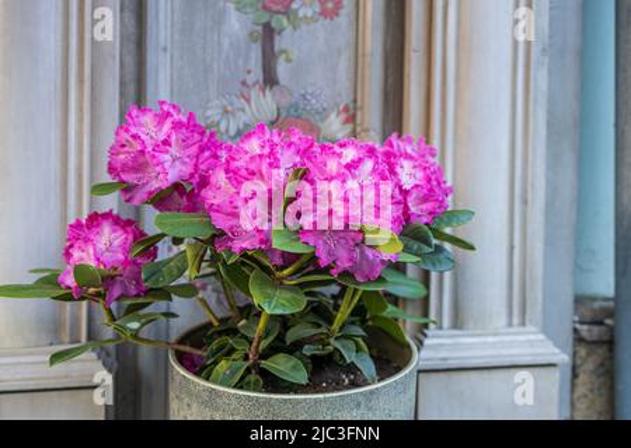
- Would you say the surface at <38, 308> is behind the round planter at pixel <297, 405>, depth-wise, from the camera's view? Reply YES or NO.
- YES
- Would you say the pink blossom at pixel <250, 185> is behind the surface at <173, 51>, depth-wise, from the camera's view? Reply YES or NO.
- NO
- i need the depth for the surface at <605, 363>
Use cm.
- Close to 175.7 centimetres.
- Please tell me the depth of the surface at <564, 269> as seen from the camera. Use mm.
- Close to 1725 millimetres.
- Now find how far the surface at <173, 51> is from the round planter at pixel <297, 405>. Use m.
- About 0.655 metres apart.
